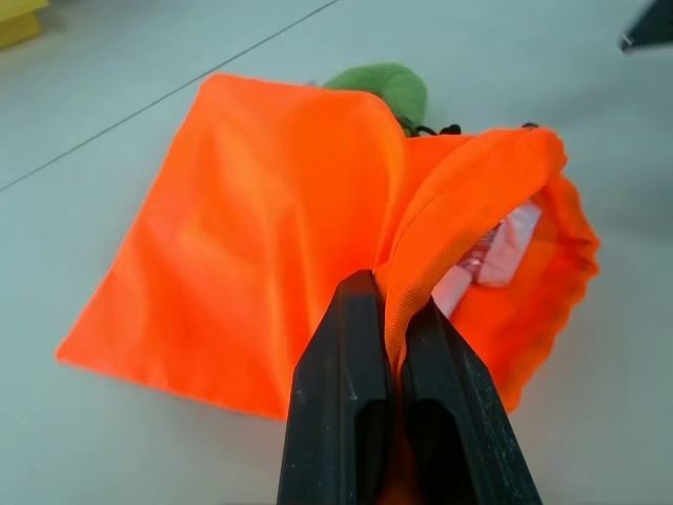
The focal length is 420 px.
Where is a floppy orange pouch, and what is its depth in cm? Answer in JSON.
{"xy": [288, 189], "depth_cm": 13.0}
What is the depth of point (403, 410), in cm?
6.4
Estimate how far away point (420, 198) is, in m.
0.077
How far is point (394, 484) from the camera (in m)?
0.065
